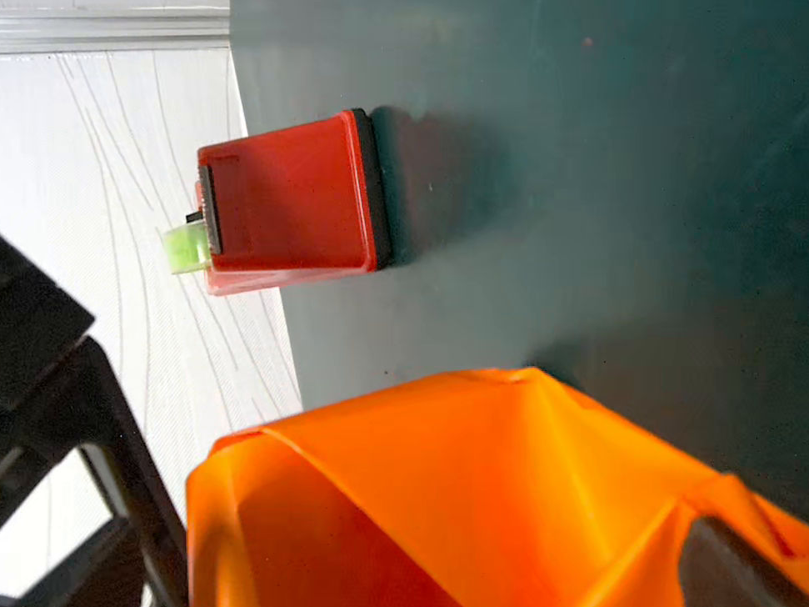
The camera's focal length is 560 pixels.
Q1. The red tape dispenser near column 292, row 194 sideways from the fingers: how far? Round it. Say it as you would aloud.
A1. four centimetres to the left

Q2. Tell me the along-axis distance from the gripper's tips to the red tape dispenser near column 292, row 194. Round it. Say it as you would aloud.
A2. thirteen centimetres

